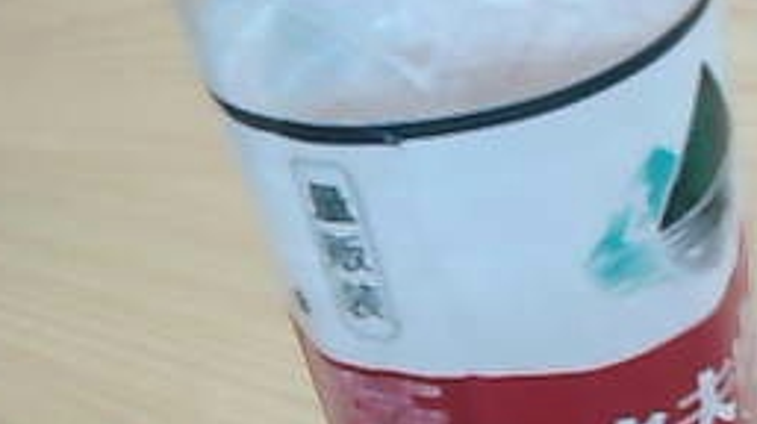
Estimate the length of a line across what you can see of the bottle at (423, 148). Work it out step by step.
True size: about 5.6 cm
Opposite edges: (247, 178), (730, 98)
Apparent size = sqrt((730 - 247)^2 + (178 - 98)^2) = 490 px
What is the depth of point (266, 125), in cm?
14.1
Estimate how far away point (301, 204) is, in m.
0.148
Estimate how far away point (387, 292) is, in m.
0.152
